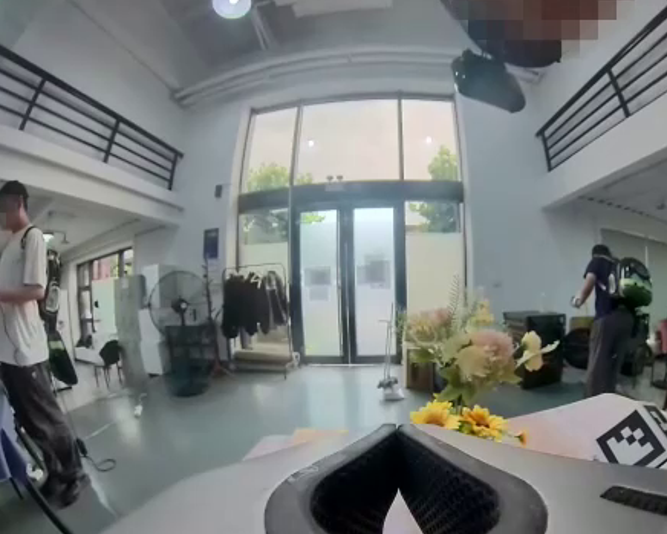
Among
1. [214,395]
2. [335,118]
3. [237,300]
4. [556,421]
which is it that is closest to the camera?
[556,421]

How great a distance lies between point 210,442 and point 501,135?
5.11 metres

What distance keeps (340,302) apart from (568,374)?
3303 mm

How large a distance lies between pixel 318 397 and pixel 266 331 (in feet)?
3.62

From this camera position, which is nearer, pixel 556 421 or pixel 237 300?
pixel 556 421

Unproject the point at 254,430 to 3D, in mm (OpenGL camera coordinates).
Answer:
(-736, -1324, -1676)

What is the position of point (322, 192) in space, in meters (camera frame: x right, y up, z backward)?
(-0.190, 1.118, -3.536)

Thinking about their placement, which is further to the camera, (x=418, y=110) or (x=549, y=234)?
(x=418, y=110)

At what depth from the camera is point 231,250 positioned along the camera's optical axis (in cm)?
366.7

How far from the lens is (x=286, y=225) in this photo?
3672 mm

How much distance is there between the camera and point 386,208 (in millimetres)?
3349

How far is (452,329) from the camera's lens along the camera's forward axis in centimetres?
30.9

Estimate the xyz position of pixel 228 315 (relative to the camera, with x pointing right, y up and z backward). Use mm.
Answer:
(-1463, -628, -3163)

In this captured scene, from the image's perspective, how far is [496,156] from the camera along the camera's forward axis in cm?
282.8

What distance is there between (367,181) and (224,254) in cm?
236.4

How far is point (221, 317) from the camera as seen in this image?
10.962ft

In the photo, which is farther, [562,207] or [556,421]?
[562,207]

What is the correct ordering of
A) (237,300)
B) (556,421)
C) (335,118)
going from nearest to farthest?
1. (556,421)
2. (237,300)
3. (335,118)

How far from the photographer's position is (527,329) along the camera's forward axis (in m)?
1.79

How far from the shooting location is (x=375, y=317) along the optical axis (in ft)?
10.49

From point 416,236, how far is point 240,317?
268.8 centimetres

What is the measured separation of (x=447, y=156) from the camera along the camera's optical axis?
3236 millimetres

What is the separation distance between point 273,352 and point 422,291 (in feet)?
7.80
